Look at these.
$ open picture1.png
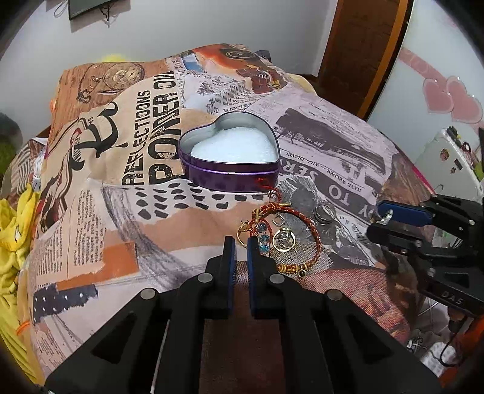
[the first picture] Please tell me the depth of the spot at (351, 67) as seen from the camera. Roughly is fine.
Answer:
50 in
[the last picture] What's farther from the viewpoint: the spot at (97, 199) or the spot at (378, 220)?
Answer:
The spot at (378, 220)
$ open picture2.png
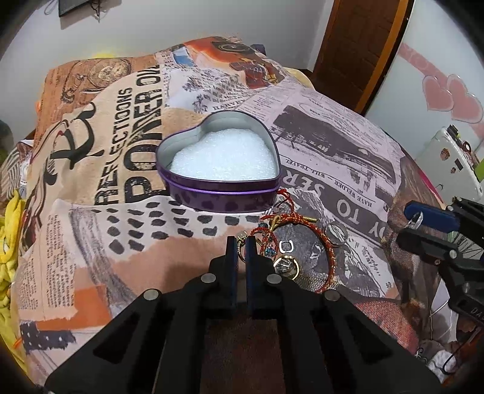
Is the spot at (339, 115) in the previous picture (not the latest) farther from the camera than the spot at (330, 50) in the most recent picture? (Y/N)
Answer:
N
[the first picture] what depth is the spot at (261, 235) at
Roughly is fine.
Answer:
6 in
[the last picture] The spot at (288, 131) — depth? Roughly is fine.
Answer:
8 in
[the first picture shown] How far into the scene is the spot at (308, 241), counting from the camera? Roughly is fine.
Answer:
6 in
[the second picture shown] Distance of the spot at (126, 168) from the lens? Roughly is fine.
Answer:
6 in
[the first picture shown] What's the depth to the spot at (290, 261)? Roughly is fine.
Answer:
5 in
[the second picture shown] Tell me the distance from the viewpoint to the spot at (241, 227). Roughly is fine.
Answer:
5 in
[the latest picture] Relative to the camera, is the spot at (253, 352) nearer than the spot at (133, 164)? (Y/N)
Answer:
Y
